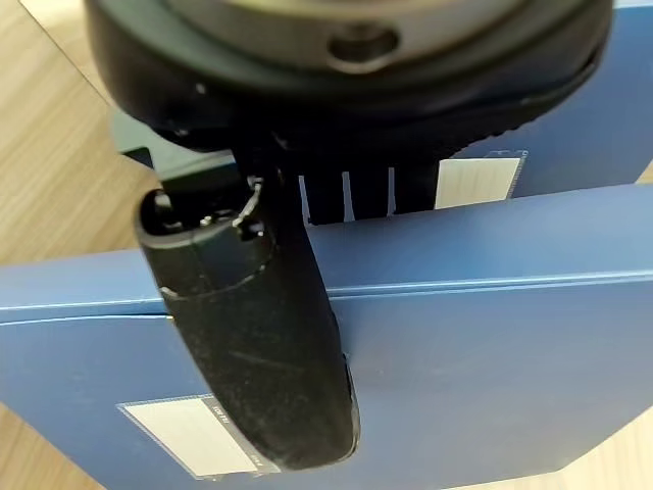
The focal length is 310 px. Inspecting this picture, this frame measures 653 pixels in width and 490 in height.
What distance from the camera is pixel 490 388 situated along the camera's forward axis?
120mm

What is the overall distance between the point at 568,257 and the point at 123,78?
113mm

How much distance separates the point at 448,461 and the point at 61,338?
18.6cm

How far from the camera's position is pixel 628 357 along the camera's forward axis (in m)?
0.11

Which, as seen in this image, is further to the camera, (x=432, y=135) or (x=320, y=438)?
(x=320, y=438)

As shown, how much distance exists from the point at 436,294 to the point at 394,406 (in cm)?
6.6

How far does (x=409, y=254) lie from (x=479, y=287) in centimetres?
2.1

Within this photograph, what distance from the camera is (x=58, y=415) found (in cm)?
13.6

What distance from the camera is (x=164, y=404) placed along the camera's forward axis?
0.13 meters

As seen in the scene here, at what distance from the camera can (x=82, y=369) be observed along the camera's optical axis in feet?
0.37

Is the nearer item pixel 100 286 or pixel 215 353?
pixel 215 353

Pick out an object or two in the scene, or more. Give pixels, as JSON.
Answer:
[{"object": "blue folder", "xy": [490, 347]}]

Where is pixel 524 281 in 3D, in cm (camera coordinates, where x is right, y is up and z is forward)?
(5.6, -0.8, 8.6)

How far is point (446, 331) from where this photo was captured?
9.8 centimetres

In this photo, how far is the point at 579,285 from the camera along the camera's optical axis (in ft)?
0.28

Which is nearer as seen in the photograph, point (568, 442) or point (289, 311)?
point (289, 311)

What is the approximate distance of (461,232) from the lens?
3.87 inches

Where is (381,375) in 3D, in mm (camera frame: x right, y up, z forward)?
(21, -45, 113)
